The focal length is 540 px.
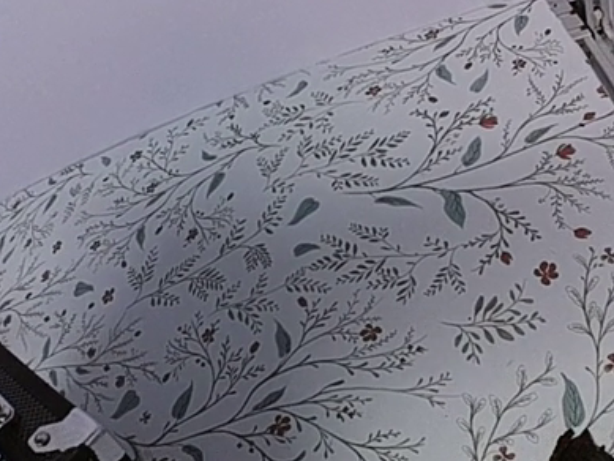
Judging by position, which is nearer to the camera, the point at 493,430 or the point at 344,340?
the point at 493,430

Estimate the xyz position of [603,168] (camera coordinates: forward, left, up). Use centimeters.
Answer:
(35.5, -21.9, 4.4)

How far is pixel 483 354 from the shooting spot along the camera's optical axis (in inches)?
12.82

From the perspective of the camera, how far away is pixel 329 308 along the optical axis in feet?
1.298

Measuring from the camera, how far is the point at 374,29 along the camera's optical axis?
53.7cm

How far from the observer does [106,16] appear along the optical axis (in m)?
0.512

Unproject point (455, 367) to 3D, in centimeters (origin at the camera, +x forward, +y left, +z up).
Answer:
(33.0, -9.5, -8.8)

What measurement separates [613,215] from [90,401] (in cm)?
45.1

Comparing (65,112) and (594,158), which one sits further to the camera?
(65,112)

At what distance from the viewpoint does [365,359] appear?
0.360 m

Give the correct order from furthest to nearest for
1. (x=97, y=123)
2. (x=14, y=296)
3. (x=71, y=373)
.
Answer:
(x=97, y=123) > (x=14, y=296) > (x=71, y=373)

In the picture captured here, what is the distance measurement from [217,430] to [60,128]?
1.481 ft

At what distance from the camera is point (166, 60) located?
0.562 metres

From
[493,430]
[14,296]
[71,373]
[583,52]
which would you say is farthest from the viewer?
[14,296]

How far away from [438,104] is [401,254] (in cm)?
15.3

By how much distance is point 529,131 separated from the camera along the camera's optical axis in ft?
1.318

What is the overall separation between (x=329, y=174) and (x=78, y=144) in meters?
0.375

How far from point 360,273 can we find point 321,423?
4.54 inches

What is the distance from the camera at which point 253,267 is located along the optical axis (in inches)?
17.70

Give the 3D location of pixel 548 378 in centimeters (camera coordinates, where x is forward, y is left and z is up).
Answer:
(29.8, -14.6, -9.1)

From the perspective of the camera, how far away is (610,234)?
0.327 m

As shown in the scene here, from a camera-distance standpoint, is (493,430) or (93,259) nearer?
(493,430)

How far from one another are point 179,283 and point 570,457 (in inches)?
16.58
